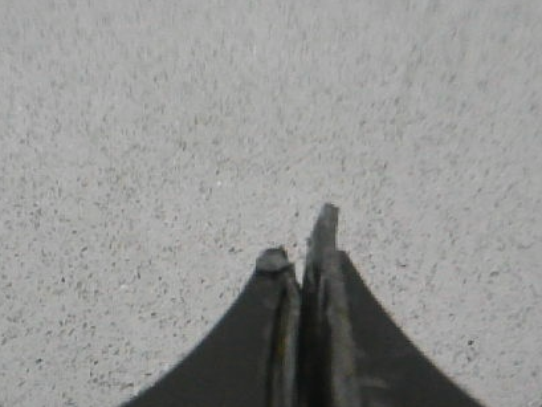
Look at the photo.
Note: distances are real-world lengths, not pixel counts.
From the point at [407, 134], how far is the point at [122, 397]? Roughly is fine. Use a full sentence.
Taking depth into account, the point at [407, 134] and the point at [122, 397] are 22 centimetres apart.
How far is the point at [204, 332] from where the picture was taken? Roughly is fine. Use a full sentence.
Relative to the camera, the point at [204, 332] sits at a depth of 32 centimetres.
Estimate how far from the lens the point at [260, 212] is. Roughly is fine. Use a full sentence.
The point at [260, 212] lies at roughly 36 centimetres from the camera.
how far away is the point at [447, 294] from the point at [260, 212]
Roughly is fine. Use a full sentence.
Taking depth into account, the point at [260, 212] and the point at [447, 294] are 11 centimetres apart.
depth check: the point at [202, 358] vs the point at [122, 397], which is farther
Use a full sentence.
For the point at [202, 358] versus the point at [122, 397], the deeper object is the point at [122, 397].
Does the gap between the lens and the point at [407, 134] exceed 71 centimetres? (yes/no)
No
